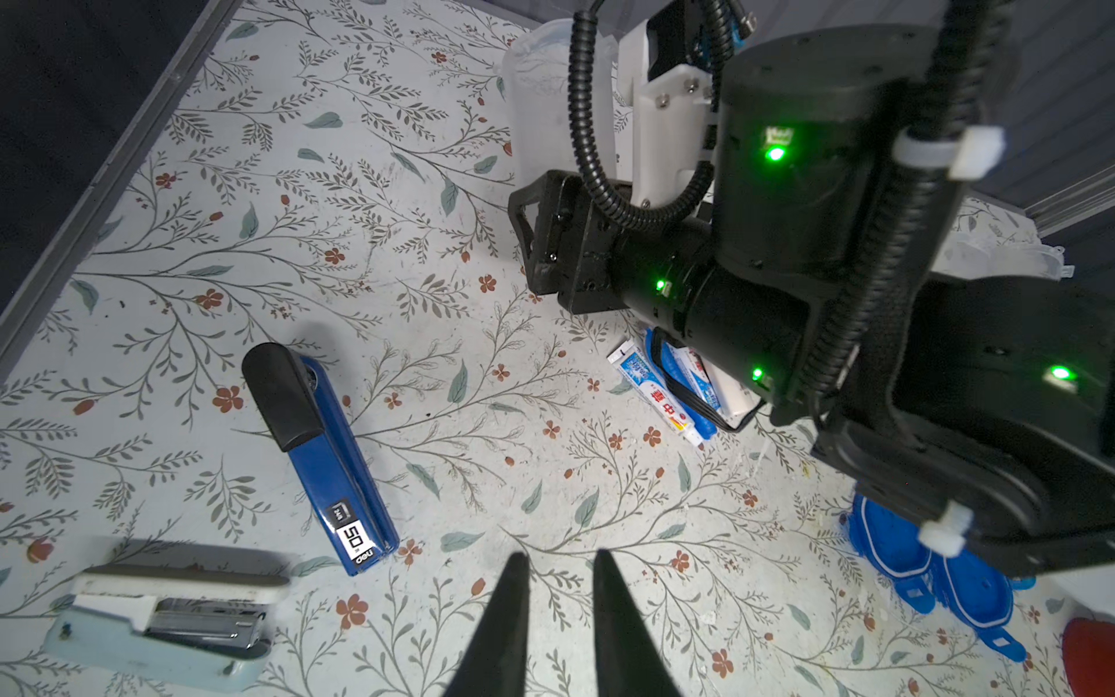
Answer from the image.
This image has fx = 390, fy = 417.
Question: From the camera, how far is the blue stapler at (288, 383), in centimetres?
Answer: Around 24.0 cm.

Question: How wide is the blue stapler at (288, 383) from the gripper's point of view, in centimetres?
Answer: Roughly 4.3 cm.

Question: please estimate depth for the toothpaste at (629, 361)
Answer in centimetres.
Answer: I'd say 35.9 cm.

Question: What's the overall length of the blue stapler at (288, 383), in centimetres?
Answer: I make the blue stapler at (288, 383) about 14.4 cm.

